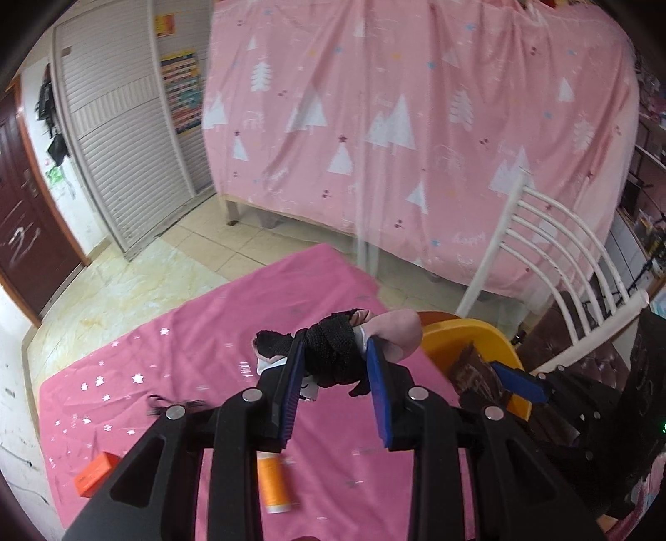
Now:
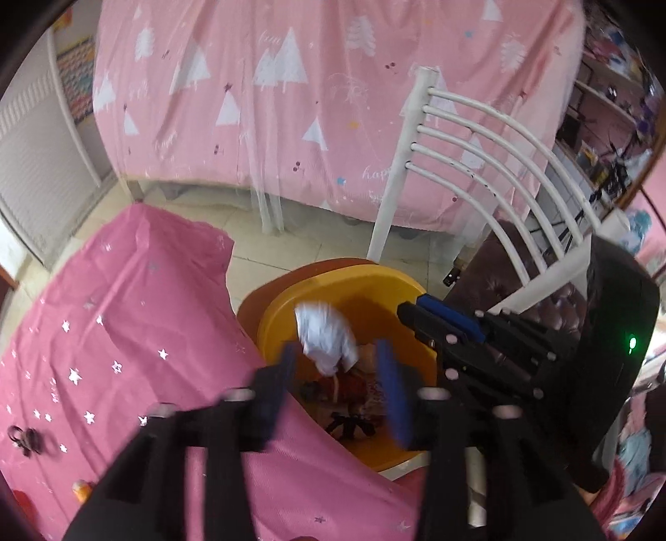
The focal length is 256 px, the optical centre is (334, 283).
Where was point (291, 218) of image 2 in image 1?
[384, 268]
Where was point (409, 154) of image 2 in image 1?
[504, 236]
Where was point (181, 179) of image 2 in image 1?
[285, 213]
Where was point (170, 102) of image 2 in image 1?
[284, 140]
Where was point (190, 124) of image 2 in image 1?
[302, 165]
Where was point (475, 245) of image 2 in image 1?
[540, 312]
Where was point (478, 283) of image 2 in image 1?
[540, 343]
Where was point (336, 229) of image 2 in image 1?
[420, 284]
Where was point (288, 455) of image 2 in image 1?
hidden
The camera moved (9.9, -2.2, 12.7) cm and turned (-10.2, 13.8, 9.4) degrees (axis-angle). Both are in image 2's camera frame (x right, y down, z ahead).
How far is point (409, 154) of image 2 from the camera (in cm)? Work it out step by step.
Match in image 1: (504, 236)
Lens distortion: too large to triangulate
Depth by eye ~ 37.7 cm
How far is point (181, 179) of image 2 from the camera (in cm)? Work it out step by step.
Match in image 1: (285, 213)
Lens distortion: too large to triangulate
Depth by eye ~ 96.2 cm
